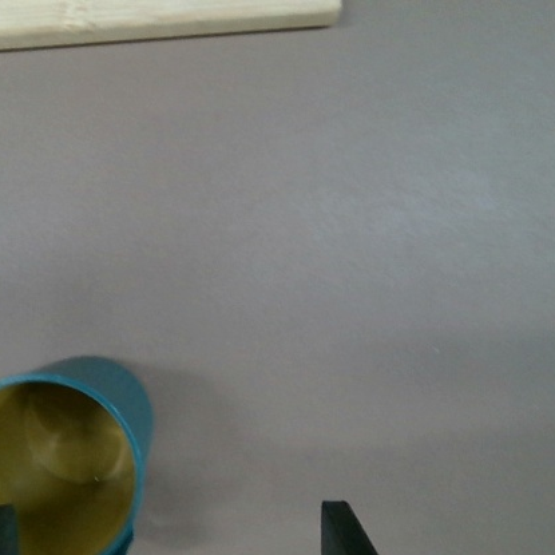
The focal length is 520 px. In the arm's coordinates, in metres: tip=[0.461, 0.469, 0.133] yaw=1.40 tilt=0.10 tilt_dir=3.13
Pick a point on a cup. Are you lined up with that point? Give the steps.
Cup: pixel (47, 468)
Going straight down, the gripper lands at: (186, 424)
Error right in the image ~ -0.079 m
Error up in the image ~ -0.024 m
Image right, in the arm's axes = (cos(yaw), sin(yaw)) = (cos(1.40), sin(1.40)) = (0.170, 0.985)
Image up, in the arm's axes = (-sin(yaw), cos(yaw)) = (-0.985, 0.170)
Move = error right * image right + error up * image up = -0.079 * (0.170, 0.985) + (-0.024) * (-0.985, 0.170) = (0.010, -0.082) m
Goal = tip + move = (0.461, 0.469) + (0.010, -0.082) = (0.471, 0.387) m
Distance to move = sqrt(0.010**2 + (-0.082)**2) = 0.083 m
Lined up (within 0.02 m)? 0.083 >= 0.02, so no
